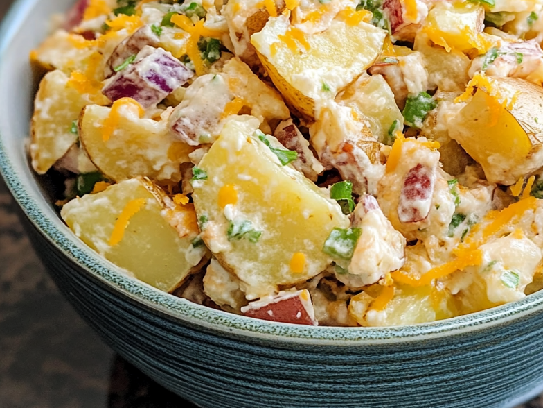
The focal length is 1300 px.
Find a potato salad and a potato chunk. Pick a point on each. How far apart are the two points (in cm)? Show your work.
Potato salad: at (357, 87), depth ≈ 36.6 cm
Potato chunk: at (262, 210), depth ≈ 34.8 cm
Difference in the image plane ≈ 4.2 cm
Depth difference = 36.6 - 34.8 = 1.8 cm
Straight-line distance = √(difference in the image plane² + depth difference²) = √(4.2² + 1.8²) = 4.6 cm
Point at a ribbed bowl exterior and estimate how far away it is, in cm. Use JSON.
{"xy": [357, 369], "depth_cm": 32.8}
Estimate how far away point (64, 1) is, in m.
0.457
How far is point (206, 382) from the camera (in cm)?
34.6
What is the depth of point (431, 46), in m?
0.370
